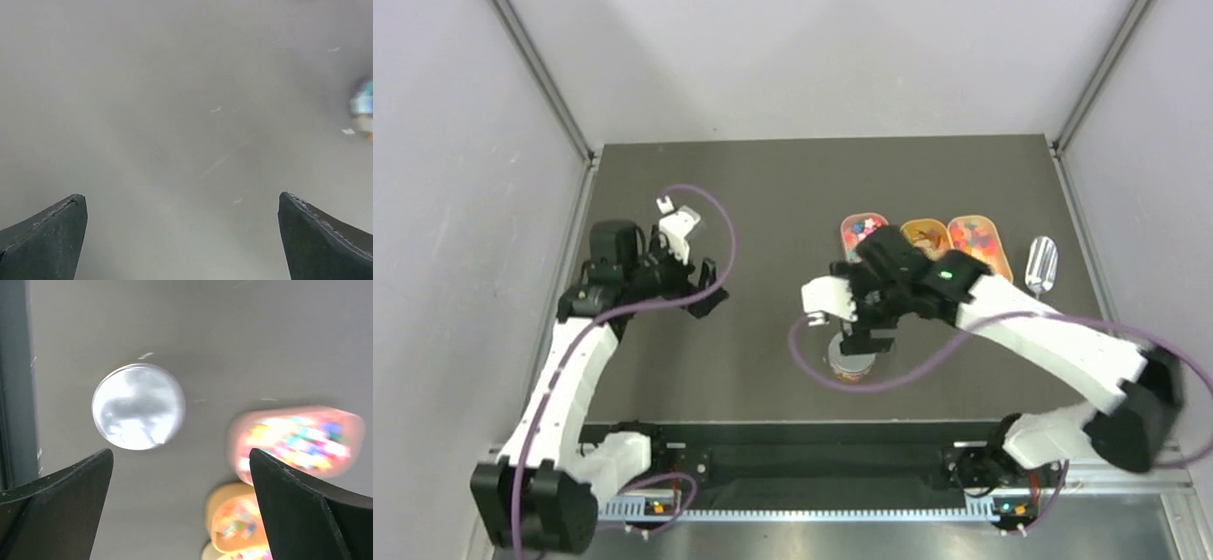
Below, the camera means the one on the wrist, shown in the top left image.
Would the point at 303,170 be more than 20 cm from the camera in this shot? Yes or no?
yes
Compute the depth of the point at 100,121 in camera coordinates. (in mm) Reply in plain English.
From where the picture was taken, the point at 100,121 is about 328 mm away.
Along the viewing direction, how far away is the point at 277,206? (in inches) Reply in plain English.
The distance between the lens and the point at 277,206 is 13.3 in.
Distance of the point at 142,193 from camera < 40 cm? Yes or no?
yes
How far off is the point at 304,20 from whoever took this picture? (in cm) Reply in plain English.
The range from the camera to the point at 304,20 is 37.7 cm.
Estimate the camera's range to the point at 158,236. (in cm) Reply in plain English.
In this image, the depth of the point at 158,236 is roughly 31.6 cm.
